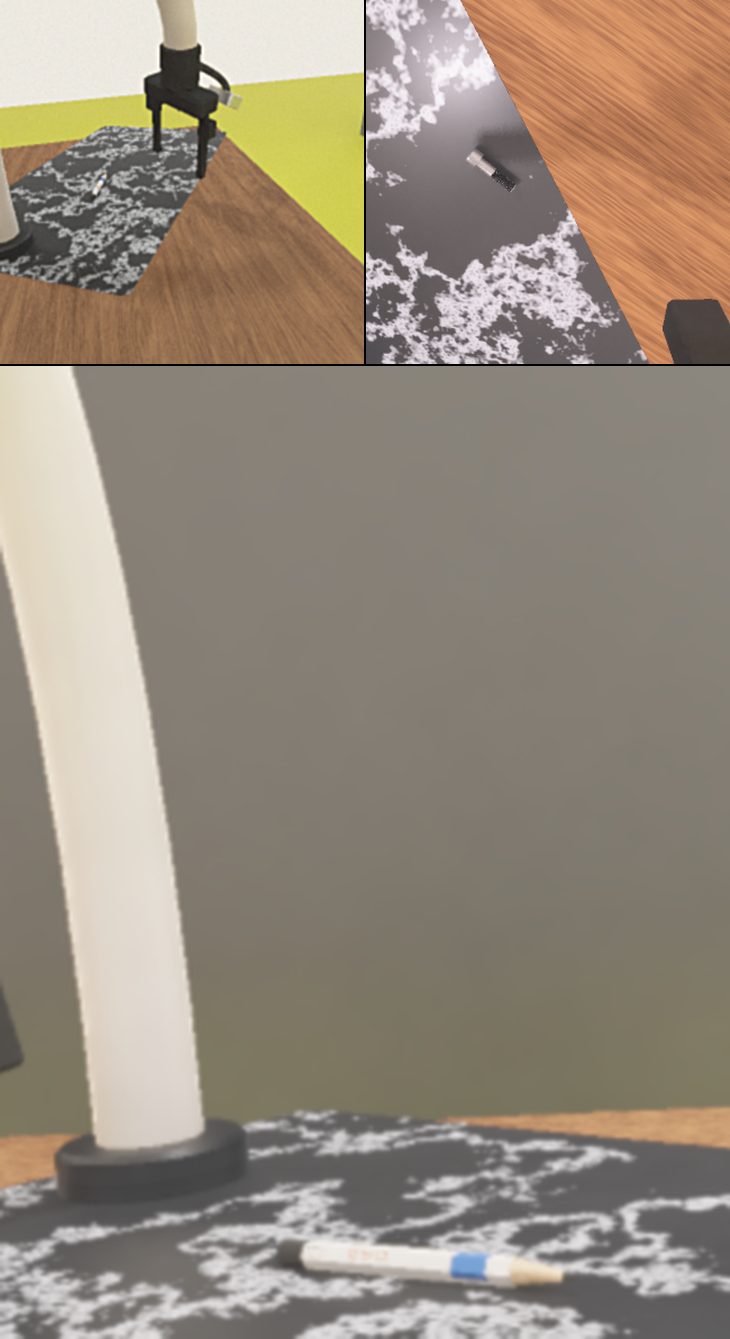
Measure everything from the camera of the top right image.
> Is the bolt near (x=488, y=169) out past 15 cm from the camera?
Yes.
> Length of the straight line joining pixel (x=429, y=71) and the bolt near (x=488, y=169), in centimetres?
About 4.7 cm.
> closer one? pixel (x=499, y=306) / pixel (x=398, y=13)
Pixel (x=398, y=13).
